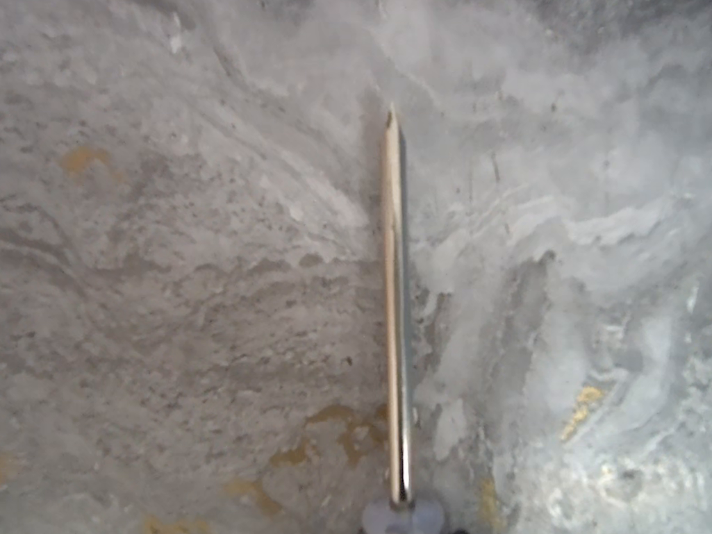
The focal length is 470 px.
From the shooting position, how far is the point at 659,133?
0.087m

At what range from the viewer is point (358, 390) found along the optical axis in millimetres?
94

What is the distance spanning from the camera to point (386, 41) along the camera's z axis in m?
0.091

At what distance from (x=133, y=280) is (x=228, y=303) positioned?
1.9 centimetres

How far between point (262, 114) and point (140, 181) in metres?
0.027

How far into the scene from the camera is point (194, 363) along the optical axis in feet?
0.318

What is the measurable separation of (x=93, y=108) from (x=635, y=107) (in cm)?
10.4

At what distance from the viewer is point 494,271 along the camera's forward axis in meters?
0.091

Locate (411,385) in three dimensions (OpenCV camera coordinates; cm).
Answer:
(1.1, 2.2, 9.2)

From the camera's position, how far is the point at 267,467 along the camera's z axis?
0.316 feet

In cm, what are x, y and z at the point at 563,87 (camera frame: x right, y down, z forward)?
(4.0, -3.2, 8.9)

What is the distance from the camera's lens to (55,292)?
9.9 centimetres

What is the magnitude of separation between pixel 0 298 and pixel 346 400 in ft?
0.232

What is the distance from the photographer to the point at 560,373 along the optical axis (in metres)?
0.091

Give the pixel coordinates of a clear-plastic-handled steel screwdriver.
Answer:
[395, 299]
